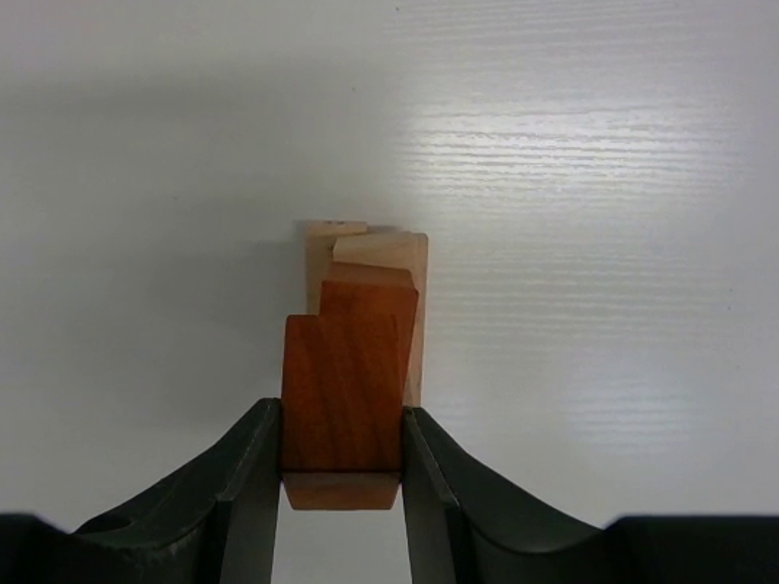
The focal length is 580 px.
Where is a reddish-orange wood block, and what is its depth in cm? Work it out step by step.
Location: (342, 379)
Endpoints: (342, 316), (342, 471)
Span in the image = 471 - 316 = 155 px
Real span ≈ 3.8 cm
Depth = focal length · real span / span in the image = 580 · 3.8 / 155 = 14.2 cm
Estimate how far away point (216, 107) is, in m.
0.227
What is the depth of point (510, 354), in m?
0.253
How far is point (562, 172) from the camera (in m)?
0.229
